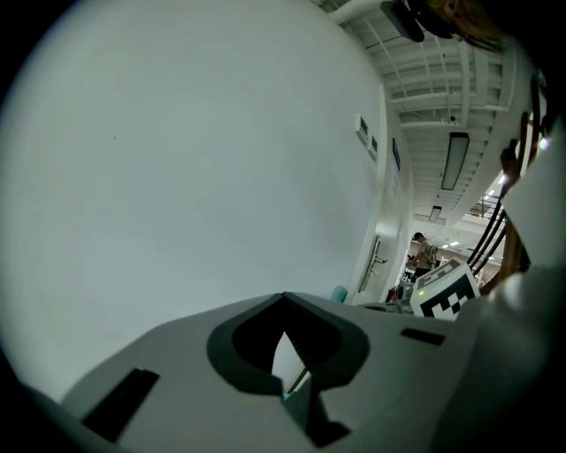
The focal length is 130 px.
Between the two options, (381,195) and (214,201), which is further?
(381,195)

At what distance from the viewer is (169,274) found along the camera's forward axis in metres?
0.150

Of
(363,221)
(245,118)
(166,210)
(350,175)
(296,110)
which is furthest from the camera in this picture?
(363,221)

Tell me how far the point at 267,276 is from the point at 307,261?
0.366 feet

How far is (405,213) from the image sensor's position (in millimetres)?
1428

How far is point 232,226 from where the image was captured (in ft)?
0.653

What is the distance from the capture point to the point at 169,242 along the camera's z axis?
147 millimetres

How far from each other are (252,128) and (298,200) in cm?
15.7

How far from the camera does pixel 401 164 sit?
88.6cm

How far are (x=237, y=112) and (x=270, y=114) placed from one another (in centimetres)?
6.1

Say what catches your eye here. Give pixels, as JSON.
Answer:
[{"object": "person", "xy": [423, 251]}]

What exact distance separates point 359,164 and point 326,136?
0.198 metres

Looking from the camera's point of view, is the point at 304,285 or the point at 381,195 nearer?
the point at 304,285

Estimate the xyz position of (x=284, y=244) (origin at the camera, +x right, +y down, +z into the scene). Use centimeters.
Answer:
(0.3, 3.7, 26.6)

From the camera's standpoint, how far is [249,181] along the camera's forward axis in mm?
203

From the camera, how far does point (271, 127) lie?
0.203 meters

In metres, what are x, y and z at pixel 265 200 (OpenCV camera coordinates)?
(-0.030, -0.045, 0.226)

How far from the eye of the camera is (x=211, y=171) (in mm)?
167
